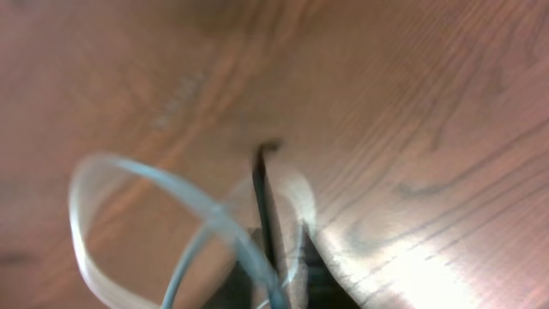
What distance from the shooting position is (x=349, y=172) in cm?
28.7

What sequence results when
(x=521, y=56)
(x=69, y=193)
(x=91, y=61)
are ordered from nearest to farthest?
1. (x=521, y=56)
2. (x=91, y=61)
3. (x=69, y=193)

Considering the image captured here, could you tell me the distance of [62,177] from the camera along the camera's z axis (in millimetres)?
338

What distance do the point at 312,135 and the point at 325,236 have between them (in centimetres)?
10.9

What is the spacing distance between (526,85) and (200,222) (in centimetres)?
35.2

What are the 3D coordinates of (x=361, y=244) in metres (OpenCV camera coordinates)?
(0.095, 0.096, 0.293)

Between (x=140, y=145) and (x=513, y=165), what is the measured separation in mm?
386

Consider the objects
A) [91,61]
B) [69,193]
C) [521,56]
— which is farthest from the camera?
[69,193]

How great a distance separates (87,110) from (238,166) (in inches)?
7.51

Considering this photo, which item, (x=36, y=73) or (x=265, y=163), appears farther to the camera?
(x=36, y=73)

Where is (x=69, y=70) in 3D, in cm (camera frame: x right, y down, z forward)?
(-23.6, -9.6, 32.1)

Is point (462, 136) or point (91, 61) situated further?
point (91, 61)

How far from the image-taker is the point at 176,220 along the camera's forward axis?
0.322 metres

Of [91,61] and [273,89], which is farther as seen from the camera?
[91,61]

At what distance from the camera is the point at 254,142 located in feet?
0.977

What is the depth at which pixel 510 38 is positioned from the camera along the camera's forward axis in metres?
0.252

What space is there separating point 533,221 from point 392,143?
153 millimetres

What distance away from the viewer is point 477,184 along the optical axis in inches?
10.63

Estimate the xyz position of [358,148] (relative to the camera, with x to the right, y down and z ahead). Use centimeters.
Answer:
(8.8, -0.5, 28.2)

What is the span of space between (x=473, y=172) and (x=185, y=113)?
0.300m

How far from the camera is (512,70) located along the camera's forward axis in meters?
0.254

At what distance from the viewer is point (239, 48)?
0.289 m

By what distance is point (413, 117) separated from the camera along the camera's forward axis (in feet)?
0.891
